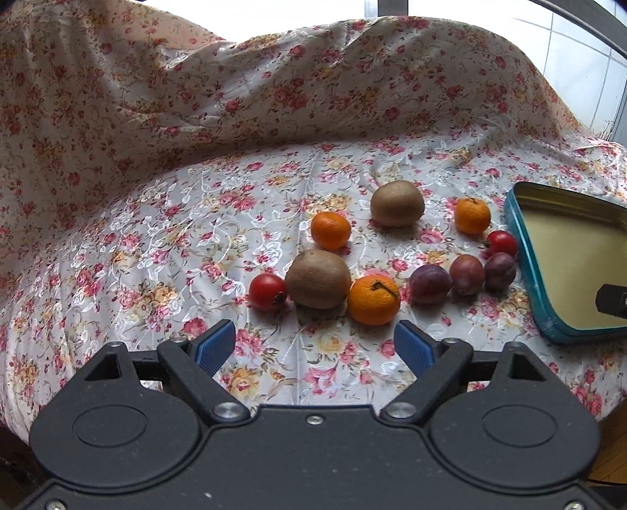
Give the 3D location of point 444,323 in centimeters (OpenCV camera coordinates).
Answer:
(11.2, 5.9, 23.3)

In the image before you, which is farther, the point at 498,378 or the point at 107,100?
the point at 107,100

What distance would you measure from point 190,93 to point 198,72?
1.50 inches

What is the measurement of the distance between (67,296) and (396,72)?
22.60 inches

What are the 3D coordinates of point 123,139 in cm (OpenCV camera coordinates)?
(-33.7, -20.3, 39.9)

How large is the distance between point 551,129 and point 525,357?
0.625m

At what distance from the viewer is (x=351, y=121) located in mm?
442

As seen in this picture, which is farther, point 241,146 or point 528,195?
point 241,146

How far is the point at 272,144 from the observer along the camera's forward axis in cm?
46.3

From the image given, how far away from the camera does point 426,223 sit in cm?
31.2

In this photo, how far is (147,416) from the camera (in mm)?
51

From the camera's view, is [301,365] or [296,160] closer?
[301,365]

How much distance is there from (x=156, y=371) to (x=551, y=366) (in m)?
0.297

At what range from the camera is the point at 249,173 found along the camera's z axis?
0.403 metres

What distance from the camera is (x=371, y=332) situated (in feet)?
0.771

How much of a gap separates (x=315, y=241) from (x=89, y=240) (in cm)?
34.9

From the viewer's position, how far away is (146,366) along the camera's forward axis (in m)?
0.084

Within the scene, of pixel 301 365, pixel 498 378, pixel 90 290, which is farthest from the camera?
pixel 90 290

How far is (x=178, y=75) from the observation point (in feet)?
1.210

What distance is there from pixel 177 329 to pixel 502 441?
0.264 metres

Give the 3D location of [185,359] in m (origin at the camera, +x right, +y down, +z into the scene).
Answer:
(-0.041, 0.033, 0.081)

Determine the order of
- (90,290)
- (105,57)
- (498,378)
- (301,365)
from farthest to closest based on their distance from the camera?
1. (105,57)
2. (90,290)
3. (301,365)
4. (498,378)

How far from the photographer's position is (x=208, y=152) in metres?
0.462
